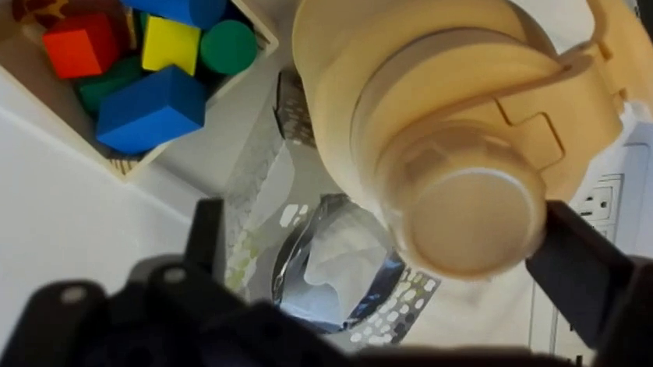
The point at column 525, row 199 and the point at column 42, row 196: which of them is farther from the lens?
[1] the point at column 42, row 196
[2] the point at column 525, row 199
[1] the point at column 42, row 196
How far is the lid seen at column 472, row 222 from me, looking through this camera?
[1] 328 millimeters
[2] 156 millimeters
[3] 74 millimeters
[2] 156 millimeters
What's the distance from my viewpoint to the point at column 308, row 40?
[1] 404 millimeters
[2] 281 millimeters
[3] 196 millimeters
[2] 281 millimeters
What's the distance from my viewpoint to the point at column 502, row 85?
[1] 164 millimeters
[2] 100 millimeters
[1] 164 millimeters
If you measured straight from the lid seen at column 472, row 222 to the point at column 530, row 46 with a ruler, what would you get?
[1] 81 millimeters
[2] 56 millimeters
[2] 56 millimeters
